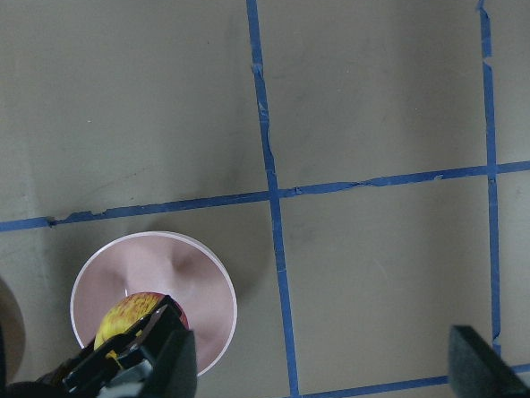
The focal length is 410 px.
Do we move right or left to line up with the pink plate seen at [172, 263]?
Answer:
left
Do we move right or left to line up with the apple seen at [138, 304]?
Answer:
left
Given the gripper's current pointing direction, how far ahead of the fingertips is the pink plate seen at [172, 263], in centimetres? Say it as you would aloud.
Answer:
twenty-eight centimetres
